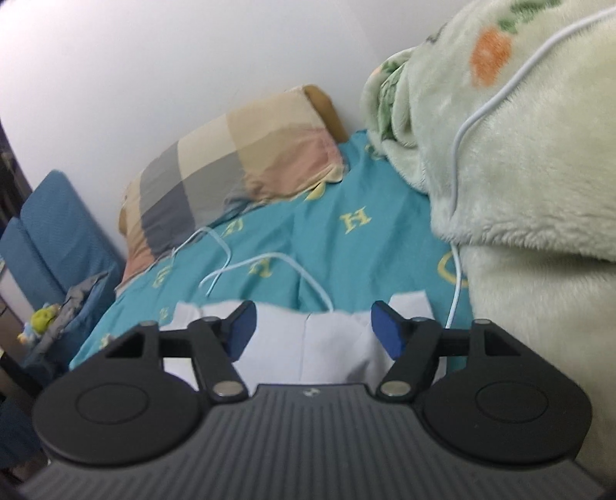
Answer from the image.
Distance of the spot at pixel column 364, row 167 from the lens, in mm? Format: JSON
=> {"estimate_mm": 517}
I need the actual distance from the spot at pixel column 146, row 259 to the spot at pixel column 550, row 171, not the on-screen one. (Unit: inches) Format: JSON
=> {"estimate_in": 32.7}
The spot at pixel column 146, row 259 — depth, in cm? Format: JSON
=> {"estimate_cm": 69.6}
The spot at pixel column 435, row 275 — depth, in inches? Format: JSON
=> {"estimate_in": 10.2}
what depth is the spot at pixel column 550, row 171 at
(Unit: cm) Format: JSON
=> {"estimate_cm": 7.3}
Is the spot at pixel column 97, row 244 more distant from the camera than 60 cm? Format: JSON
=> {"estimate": true}
